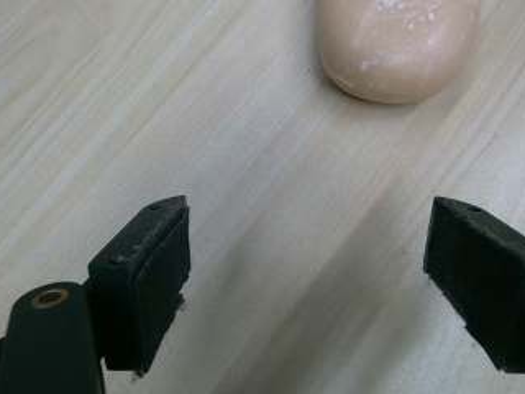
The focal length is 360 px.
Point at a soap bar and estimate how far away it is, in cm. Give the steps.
Pixel: (397, 45)
Edges: (319, 52), (468, 52)
Apparent size = 468 − 319 = 149 px
True size ≈ 5.1 cm
Depth = focal length × true size / apparent size = 360 × 5.1 / 149 = 12.3 cm
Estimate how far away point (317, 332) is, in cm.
12.2
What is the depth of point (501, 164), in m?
0.132
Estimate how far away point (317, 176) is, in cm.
13.4
